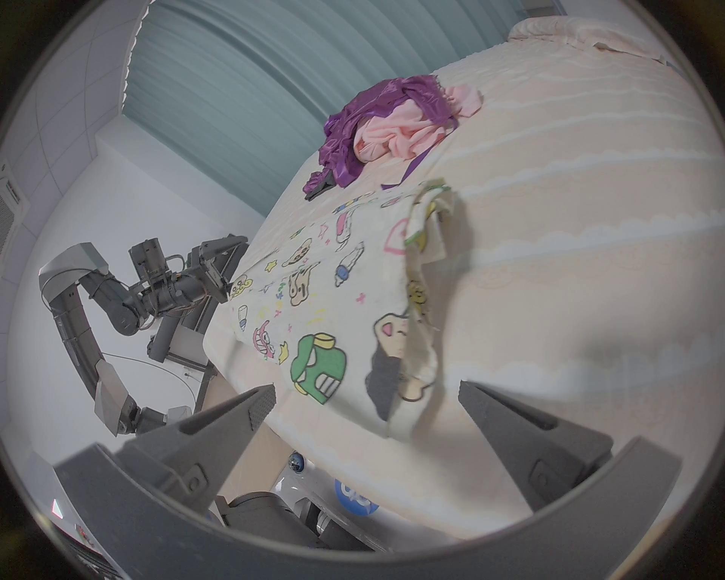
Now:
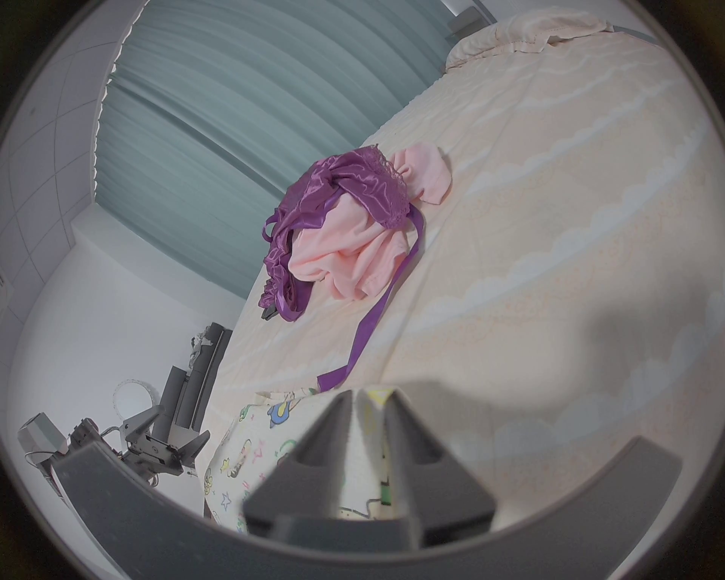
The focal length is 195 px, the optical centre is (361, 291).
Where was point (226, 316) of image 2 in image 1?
[243, 229]
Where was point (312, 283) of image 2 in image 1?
[365, 162]
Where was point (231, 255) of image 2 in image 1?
[258, 170]
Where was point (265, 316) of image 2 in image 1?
[309, 197]
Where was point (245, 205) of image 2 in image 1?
[282, 122]
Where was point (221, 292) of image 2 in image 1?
[242, 206]
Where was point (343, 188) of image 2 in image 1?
[409, 96]
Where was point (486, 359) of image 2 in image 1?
[480, 161]
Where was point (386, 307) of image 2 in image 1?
[429, 153]
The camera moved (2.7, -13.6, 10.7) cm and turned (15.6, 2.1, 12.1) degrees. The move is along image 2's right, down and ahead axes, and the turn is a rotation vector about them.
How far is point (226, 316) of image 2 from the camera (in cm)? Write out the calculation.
Same point in image 1: (243, 229)
Lens distortion: too large to triangulate
Depth ≈ 201.9 cm
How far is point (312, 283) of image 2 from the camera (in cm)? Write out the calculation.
Same point in image 1: (365, 162)
Lens distortion: too large to triangulate
Depth ≈ 30.5 cm
